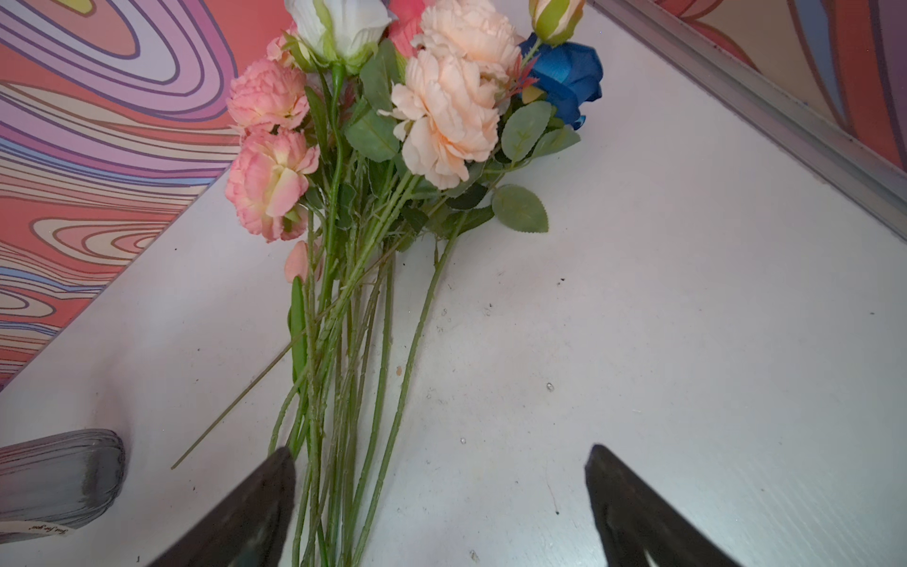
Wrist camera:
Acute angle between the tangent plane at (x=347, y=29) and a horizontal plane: 73°
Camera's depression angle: 65°
